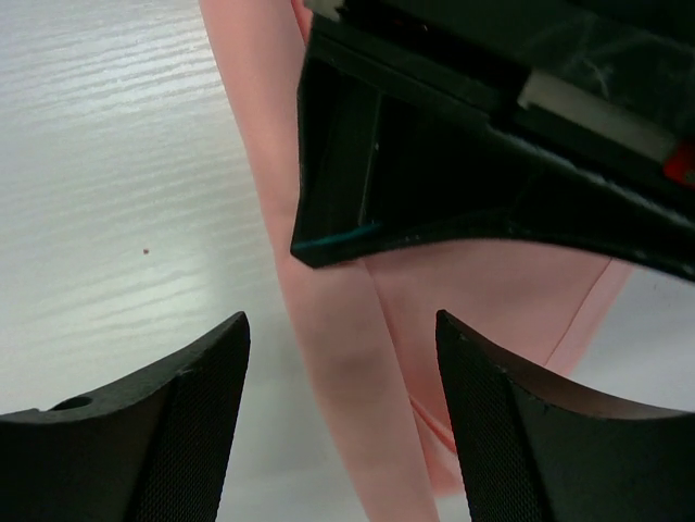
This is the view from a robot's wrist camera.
Tell me the distance between the camera and point [109, 94]. [millimetres] Reply in plain English.
=> Roughly 158 millimeters from the viewpoint.
How far does point [202, 96] lie from the point of view of this shot? [millimetres] Reply in plain English.
=> 163 millimeters or so.
How far is point [646, 266] from where the picture was taken? [millimetres] Reply in plain English.
=> 83 millimeters or so.
Next: point [324, 157] or point [520, 56], which is closer to the camera? Reply in plain English.
=> Going with point [520, 56].
please estimate depth for point [340, 301]
[millimetres] Reply in plain English.
=> 176 millimeters from the camera.
From where this photo was taken, how far away is point [75, 25]? [millimetres] Reply in plain English.
=> Somewhere near 153 millimeters.
Distance of point [75, 25] relative to point [324, 157]? [millimetres] Reply in plain English.
=> It's about 110 millimeters.
